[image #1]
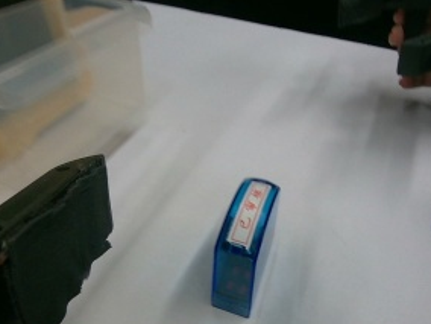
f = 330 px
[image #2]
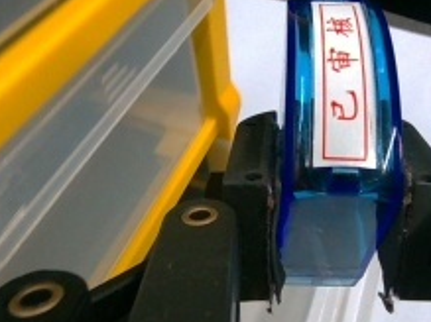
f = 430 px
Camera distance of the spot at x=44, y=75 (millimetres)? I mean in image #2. The depth is 104 millimetres.
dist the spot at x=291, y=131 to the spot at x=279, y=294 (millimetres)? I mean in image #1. Best guess: 151 millimetres.
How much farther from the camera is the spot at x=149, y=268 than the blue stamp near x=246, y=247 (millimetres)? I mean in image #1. Just about 54 millimetres.
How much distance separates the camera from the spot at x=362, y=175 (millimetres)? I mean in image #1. 249 millimetres.
